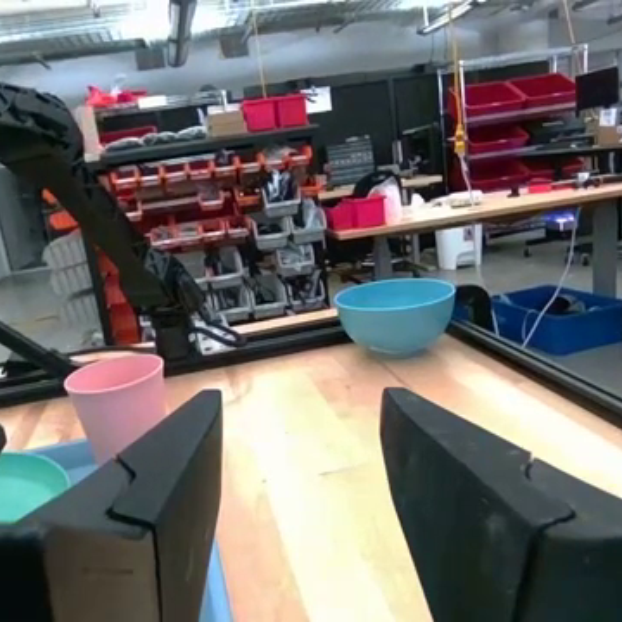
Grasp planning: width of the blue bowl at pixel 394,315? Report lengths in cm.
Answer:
13.6 cm
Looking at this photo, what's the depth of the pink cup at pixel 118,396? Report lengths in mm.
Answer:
451 mm
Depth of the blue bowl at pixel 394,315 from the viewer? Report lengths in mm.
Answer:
658 mm
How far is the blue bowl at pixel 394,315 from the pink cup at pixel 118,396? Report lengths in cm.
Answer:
35.3 cm
